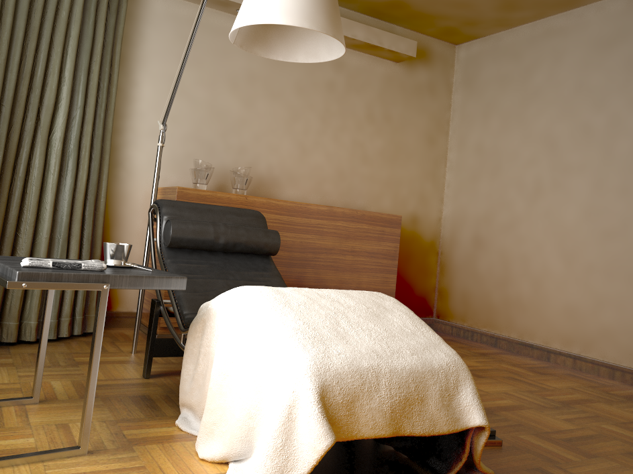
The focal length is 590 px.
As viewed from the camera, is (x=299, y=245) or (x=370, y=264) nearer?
(x=299, y=245)

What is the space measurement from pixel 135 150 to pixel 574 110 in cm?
297

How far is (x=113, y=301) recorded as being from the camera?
3.75m

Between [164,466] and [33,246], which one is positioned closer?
[164,466]

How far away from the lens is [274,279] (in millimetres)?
2865

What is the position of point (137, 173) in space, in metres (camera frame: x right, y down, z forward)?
(-1.14, -0.40, 3.78)

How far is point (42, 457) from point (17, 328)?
1500 millimetres

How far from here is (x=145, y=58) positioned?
3748 mm

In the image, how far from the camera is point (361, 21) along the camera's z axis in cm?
457

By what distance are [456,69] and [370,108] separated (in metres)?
1.00

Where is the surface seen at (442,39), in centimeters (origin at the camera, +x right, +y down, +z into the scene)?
(108, -170, 495)

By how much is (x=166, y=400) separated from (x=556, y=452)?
1474mm

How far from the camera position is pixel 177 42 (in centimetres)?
385

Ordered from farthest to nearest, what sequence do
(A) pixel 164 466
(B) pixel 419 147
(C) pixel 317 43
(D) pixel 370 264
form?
(B) pixel 419 147 → (D) pixel 370 264 → (C) pixel 317 43 → (A) pixel 164 466

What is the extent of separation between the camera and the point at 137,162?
3.77 metres

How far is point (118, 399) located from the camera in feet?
7.70

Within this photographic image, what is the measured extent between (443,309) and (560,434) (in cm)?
256

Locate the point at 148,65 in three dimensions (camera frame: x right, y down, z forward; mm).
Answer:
(-1087, -1110, 3762)

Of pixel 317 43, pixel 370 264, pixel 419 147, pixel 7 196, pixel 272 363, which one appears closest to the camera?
pixel 272 363

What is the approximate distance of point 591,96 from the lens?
392 cm

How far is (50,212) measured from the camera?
10.1 ft

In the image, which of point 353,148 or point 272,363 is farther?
point 353,148

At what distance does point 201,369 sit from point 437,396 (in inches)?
32.0
